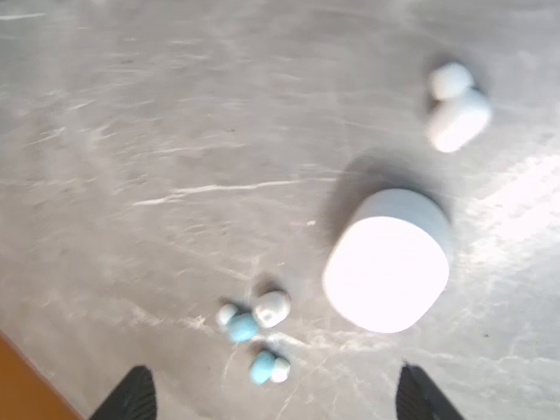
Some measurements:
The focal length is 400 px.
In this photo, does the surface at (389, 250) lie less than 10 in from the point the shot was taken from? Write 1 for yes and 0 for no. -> 1
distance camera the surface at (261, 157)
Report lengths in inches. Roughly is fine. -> 7 in
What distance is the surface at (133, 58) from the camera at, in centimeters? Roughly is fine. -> 19 cm
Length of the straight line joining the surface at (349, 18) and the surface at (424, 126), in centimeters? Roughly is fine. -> 5 cm
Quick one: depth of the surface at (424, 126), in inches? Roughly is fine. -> 6 in
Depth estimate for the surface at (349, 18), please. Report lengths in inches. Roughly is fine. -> 5 in
